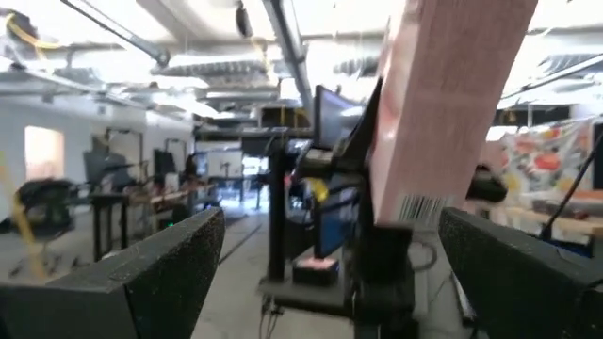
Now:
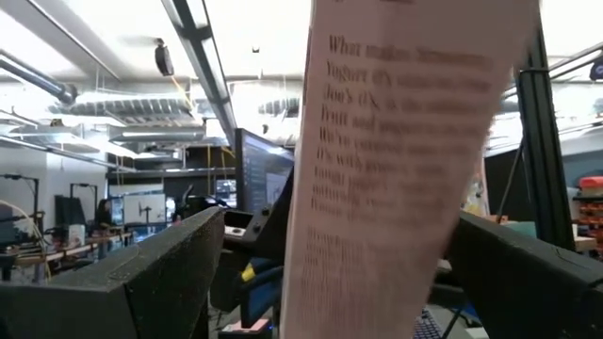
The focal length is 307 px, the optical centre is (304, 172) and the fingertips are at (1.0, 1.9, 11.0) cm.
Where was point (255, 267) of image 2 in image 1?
[331, 189]
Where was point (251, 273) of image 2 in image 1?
[325, 193]
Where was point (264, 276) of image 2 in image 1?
[338, 200]
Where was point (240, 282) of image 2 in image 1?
[315, 202]
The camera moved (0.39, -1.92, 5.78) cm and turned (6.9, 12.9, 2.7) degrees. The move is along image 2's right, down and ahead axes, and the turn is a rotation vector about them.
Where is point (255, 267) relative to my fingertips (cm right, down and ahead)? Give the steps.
In image 1: (331, 189)
Lens distortion: small
Without the rotation = (331, 189) rotated by (-6.9, -12.9, -2.7) degrees = (263, 227)
Shift in y = 227 − 267 = -40 px
Pixels from centre = 227 − 172 = 55 px
Depth = (focal length × move down − pixels from centre × move ahead) ÷ shift = (307 × (-1.92) − 55 × 5.78) ÷ (-40) = (-589.44 − 317.9) ÷ (-40) = -907.34 ÷ (-40) = 22.7 cm
Right of the camera = (x − centre x) × depth ÷ focal length = (255 − 304) × 22.7 ÷ 307 = -3.6 cm
Down from the camera = (y − centre y) × depth ÷ focal length = (267 − 172) × 22.7 ÷ 307 = 7.0 cm
From the fingertips = (right, down, depth) − fingertips = (-3.6, 7.0, 22.7) − (1.0, 1.9, 11.0) = (-4.6, 5.1, 11.7) cm
Between the fingers? no
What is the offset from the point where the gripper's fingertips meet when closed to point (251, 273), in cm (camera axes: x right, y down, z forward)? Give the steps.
In image 1: (325, 193)
Lens distortion: small
Without the rotation = (325, 193) rotated by (-6.9, -12.9, -2.7) degrees = (257, 232)
Shift in y = 232 − 273 = -41 px
Pixels from centre = 232 − 172 = 60 px
Depth = (focal length × move down − pixels from centre × move ahead) ÷ shift = (307 × (-1.92) − 60 × 5.78) ÷ (-41) = (-589.44 − 346.8) ÷ (-41) = -936.24 ÷ (-41) = 22.8 cm
Right of the camera = (x − centre x) × depth ÷ focal length = (251 − 304) × 22.8 ÷ 307 = -3.9 cm
Down from the camera = (y − centre y) × depth ÷ focal length = (273 − 172) × 22.8 ÷ 307 = 7.5 cm
From the fingertips = (right, down, depth) − fingertips = (-3.9, 7.5, 22.8) − (1.0, 1.9, 11.0) = (-4.9, 5.6, 11.8) cm
Between the fingers? no
